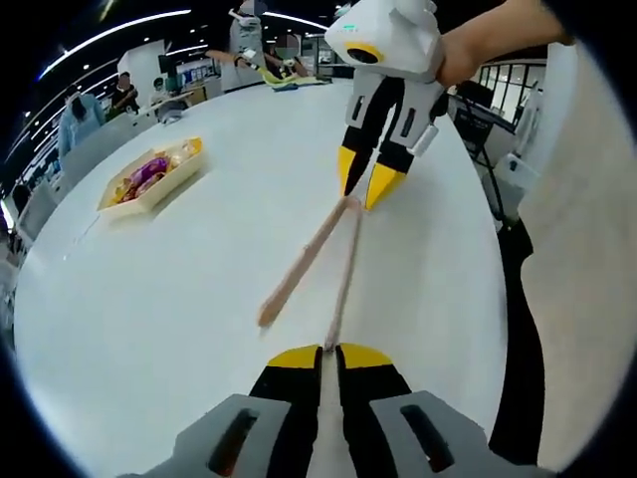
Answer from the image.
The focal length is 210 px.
In terms of distance from the camera, does the spot at <465, 400> exceed the white table @ <180, 299>? Answer yes or no.

No

From where this photo was taken, how far away is the spot at <349, 218>?

I'd estimate 196 mm.

Could you work out the distance between the white table @ <180, 299> and the spot at <465, 400>?

It's about 223 mm.

Which is nearer in depth, the spot at <323, 193> or the spot at <336, 269>?

The spot at <336, 269> is nearer the lens.

